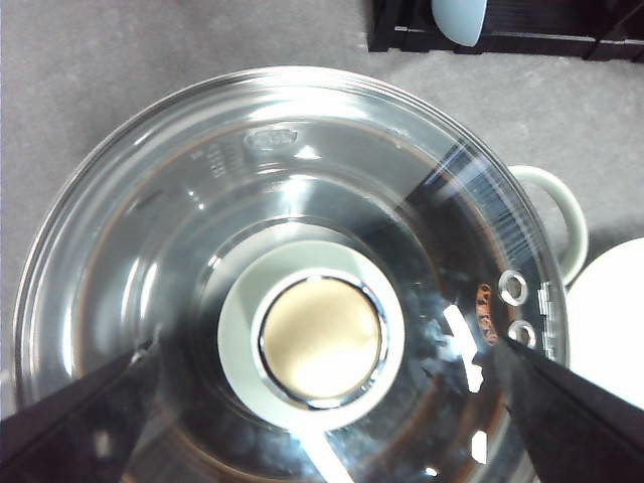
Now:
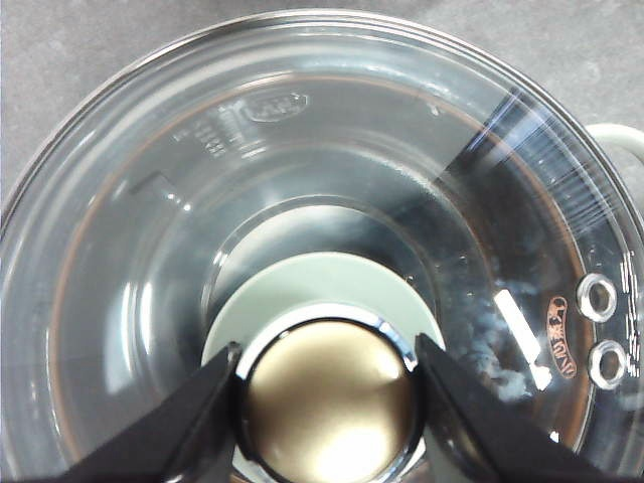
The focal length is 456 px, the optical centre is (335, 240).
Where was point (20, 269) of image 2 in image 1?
[58, 254]
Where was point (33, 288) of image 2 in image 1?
[66, 271]
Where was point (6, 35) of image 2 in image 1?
[25, 65]
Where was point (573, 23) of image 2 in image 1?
[507, 91]
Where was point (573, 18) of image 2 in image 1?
[507, 87]
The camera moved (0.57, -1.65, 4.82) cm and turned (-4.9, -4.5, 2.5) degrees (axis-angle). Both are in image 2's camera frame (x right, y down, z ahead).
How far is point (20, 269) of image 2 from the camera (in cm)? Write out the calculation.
Match in image 1: (58, 254)
Lens distortion: small
Corrected for the turn = (58, 254) rotated by (4.9, 4.5, -2.5) degrees = (105, 226)
Disparity in x = 105 - 20 = 85 px
Pixels from centre = 105 - 335 = -230 px
Depth = (focal length * move right - pixels from centre * move ahead) / disparity = (456 * 0.57 - (-230) * 4.82) / 85 = (259.92 - (-1108.6)) / 85 = 1368.52 / 85 = 16.1 cm
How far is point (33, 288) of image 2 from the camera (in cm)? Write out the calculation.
Match in image 1: (66, 271)
Lens distortion: small
Corrected for the turn = (66, 271) rotated by (4.9, 4.5, -2.5) degrees = (114, 242)
Disparity in x = 114 - 33 = 81 px
Pixels from centre = 114 - 335 = -221 px
Depth = (focal length * move right - pixels from centre * move ahead) / disparity = (456 * 0.57 - (-221) * 4.82) / 81 = (259.92 - (-1065.22)) / 81 = 1325.14 / 81 = 16.4 cm
